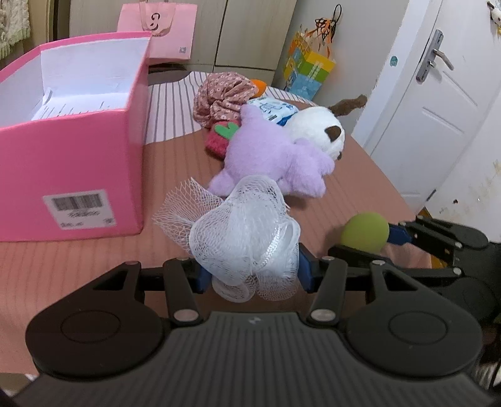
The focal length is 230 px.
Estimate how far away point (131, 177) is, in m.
0.128
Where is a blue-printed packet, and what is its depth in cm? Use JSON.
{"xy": [272, 110], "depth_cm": 34.5}
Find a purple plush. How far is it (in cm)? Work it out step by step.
Location: (269, 153)
Edges: (227, 147), (325, 189)
Size in the image = √((325 − 227)² + (189 − 147)²) = 107 px
Actual size ≈ 9.7 cm
Depth = focal length × actual size / size in the image = 230 × 9.7 / 107 = 20.9 cm
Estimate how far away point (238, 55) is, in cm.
99.4
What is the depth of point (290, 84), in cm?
81.6
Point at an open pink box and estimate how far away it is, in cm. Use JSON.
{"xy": [72, 157], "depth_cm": 9.8}
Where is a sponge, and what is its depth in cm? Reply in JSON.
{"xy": [365, 232], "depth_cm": 17.6}
